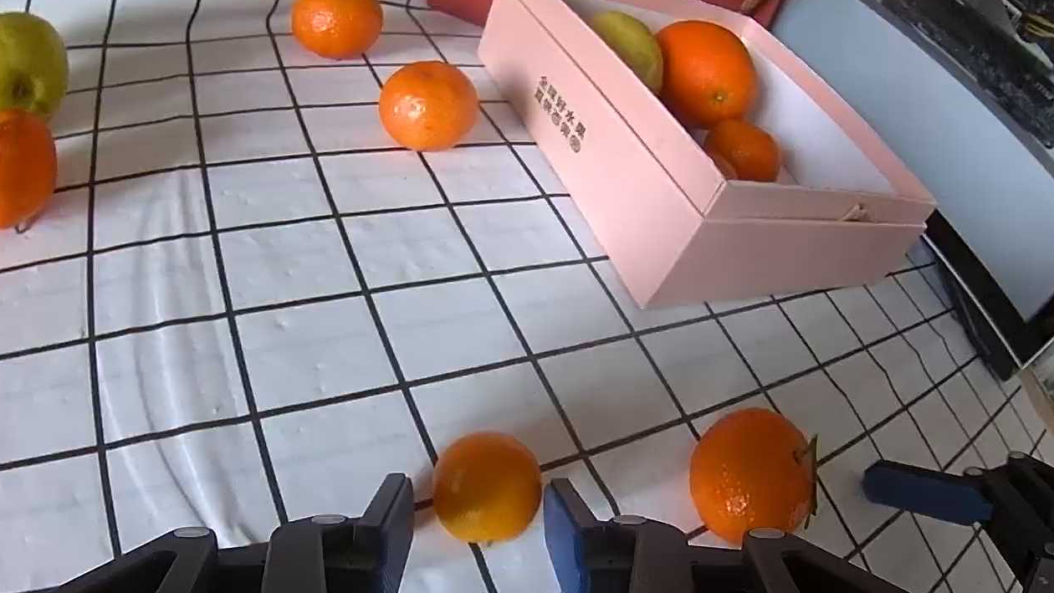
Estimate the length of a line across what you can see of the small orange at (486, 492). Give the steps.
Physical size ≈ 2.8 cm
Edge pixels: (486, 432), (486, 544)
Size in the image = 544 - 432 = 112 px
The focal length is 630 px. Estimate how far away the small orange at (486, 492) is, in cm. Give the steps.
Depth = focal length * physical size / size in the image = 630 * 2.8 / 112 = 15.8 cm
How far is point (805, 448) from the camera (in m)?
0.18
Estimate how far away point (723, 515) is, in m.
0.17
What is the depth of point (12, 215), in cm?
16.8
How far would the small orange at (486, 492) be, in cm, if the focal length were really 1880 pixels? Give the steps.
Depth = focal length * physical size / size in the image = 1880 * 2.8 / 112 = 47.0 cm
